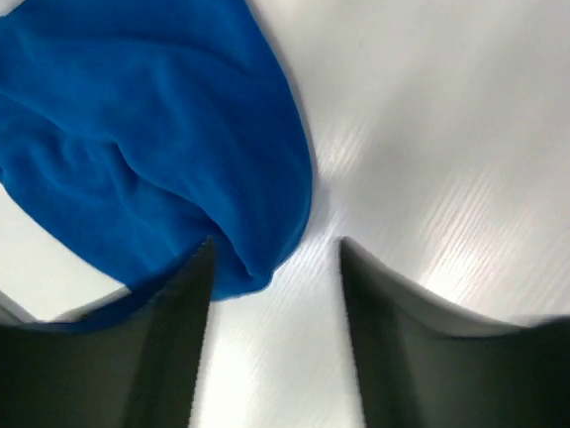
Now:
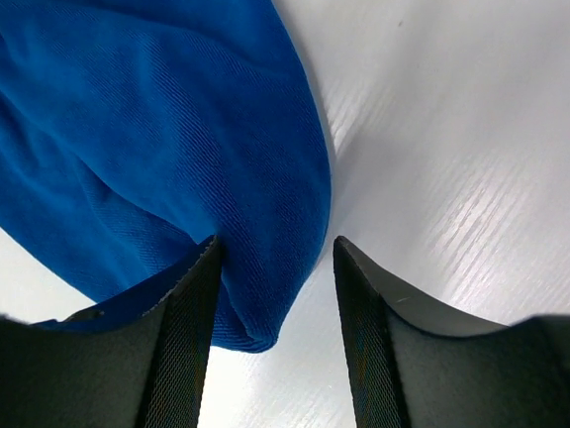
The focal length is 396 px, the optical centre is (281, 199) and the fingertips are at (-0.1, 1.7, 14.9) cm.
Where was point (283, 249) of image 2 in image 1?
[274, 212]
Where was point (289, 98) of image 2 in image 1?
[276, 102]
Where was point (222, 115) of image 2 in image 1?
[224, 114]
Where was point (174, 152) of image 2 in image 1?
[189, 140]
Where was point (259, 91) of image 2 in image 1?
[251, 99]
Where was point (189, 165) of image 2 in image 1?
[202, 149]
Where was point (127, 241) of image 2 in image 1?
[151, 223]
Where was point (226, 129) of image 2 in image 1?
[228, 124]
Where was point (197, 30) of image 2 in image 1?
[203, 50]
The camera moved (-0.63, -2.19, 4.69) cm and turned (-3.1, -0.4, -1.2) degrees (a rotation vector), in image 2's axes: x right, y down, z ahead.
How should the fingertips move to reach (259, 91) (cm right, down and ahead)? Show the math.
Same point in image 1: (251, 99)
Lens distortion: small
Corrected for the turn = (251, 99) rotated by (3.1, 0.4, 1.2) degrees = (256, 75)
Parallax in y = 75 - 91 = -16 px
Pixels from centre = 75 - 199 = -124 px
Depth = (focal length × move down - pixels from centre × move ahead) / parallax = (396 × (-2.19) - (-124) × 4.69) / (-16) = (-867.24 - (-581.56)) / (-16) = -285.68 / (-16) = 17.9 cm
Right of the camera = (x - centre x) × depth / focal length = (259 - 281) × 17.9 / 396 = -1.0 cm
Down from the camera = (y - centre y) × depth / focal length = (91 - 199) × 17.9 / 396 = -4.9 cm
From the fingertips = (right, down, depth) - fingertips = (-1.0, -4.9, 17.9) - (-0.1, 1.7, 14.9) = (-0.9, -6.6, 3.0) cm
Between the fingers? no
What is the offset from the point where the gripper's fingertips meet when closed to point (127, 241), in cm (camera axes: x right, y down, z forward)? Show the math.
Same point in image 1: (151, 223)
Lens distortion: small
Corrected for the turn = (151, 223) rotated by (3.1, 0.4, 1.2) degrees = (154, 199)
Parallax in y = 199 - 241 = -42 px
Pixels from centre = 199 - 199 = 0 px
Depth = (focal length × move down - pixels from centre × move ahead) / parallax = (396 × (-2.19) - 0 × 4.69) / (-42) = (-867.24 - 0) / (-42) = -867.24 / (-42) = 20.6 cm
Right of the camera = (x - centre x) × depth / focal length = (127 - 281) × 20.6 / 396 = -8.0 cm
Down from the camera = (y - centre y) × depth / focal length = (241 - 199) × 20.6 / 396 = 2.2 cm
From the fingertips = (right, down, depth) - fingertips = (-8.0, 2.2, 20.6) - (-0.1, 1.7, 14.9) = (-7.9, 0.5, 5.7) cm
Between the fingers? no
